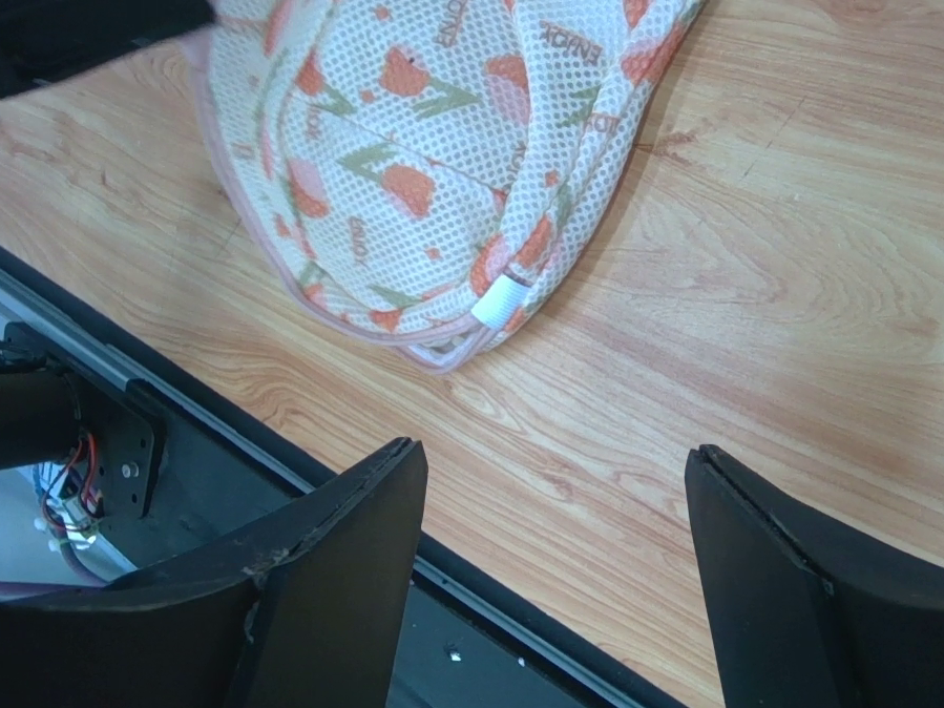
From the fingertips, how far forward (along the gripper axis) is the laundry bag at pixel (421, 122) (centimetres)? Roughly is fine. 17 cm
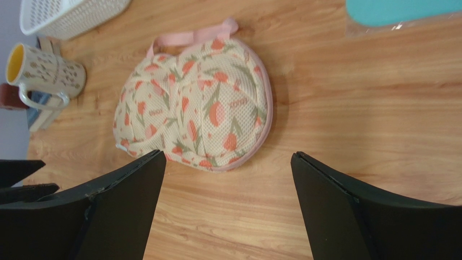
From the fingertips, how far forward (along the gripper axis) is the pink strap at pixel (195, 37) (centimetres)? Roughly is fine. 27 cm
